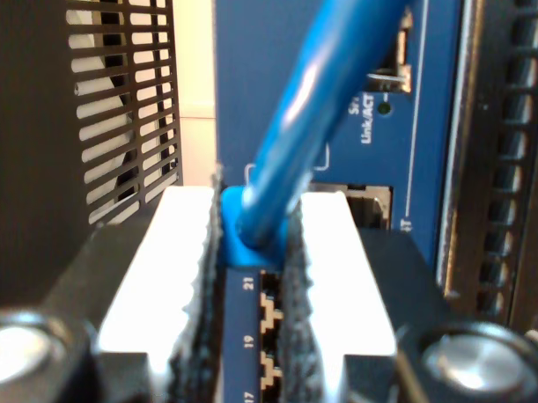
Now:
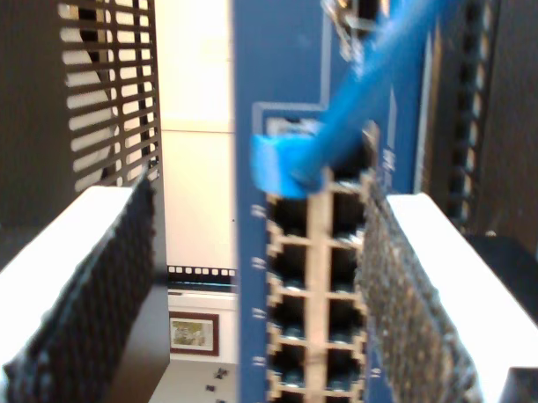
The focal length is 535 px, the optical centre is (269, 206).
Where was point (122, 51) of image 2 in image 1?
[138, 54]
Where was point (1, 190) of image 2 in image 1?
[6, 209]
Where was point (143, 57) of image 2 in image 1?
[162, 58]
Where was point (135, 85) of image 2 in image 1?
[152, 88]
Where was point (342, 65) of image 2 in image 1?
[348, 119]
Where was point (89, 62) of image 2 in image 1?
[101, 67]
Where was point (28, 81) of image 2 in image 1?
[34, 93]
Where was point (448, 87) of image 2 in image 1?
[480, 156]
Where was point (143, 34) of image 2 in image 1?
[161, 33]
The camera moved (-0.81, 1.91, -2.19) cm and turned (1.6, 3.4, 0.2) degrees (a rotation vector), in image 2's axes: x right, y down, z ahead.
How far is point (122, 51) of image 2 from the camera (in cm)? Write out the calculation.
In image 1: (138, 54)
Lens distortion: small
Corrected for the turn = (138, 54) rotated by (-1.6, -3.4, -0.2) degrees = (104, 68)
Shift in x = 104 - 122 = -18 px
Pixels from centre = 104 - 269 = -165 px
Depth = (focal length · move right - pixels from centre · move ahead) / shift = (535 · (-0.81) - (-165) · (-2.19)) / (-18) = (-433.35 - 361.35) / (-18) = -794.7 / (-18) = 44.2 cm
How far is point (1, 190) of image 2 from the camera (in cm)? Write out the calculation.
In image 1: (6, 209)
Lens distortion: small
Corrected for the turn = (6, 209) rotated by (-1.6, -3.4, -0.2) degrees = (-35, 225)
Shift in x = -35 - 1 = -36 px
Pixels from centre = -35 - 269 = -304 px
Depth = (focal length · move right - pixels from centre · move ahead) / shift = (535 · (-0.81) - (-304) · (-2.19)) / (-36) = (-433.35 - 665.76) / (-36) = -1099.11 / (-36) = 30.5 cm
